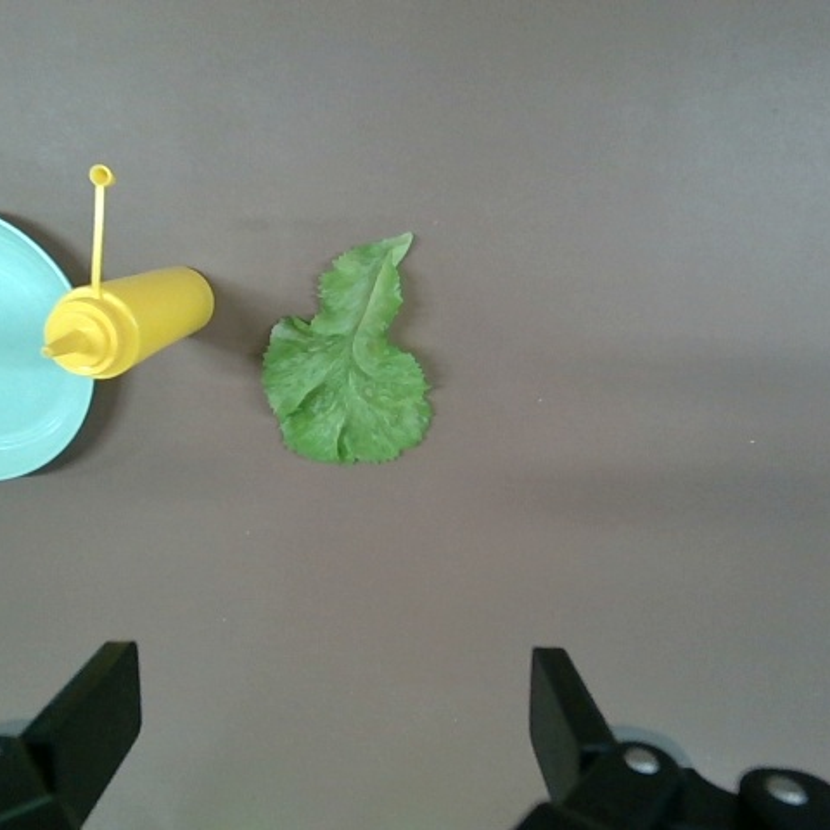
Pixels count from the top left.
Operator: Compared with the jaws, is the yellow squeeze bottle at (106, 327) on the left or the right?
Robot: Left
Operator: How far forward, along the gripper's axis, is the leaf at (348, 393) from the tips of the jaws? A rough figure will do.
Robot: Approximately 32 cm
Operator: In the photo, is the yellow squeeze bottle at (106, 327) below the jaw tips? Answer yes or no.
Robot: No
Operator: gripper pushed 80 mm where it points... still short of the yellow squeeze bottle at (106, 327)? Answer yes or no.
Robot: Yes
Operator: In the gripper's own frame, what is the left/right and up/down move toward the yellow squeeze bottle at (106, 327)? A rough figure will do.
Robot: Left: 13 cm / up: 8 cm
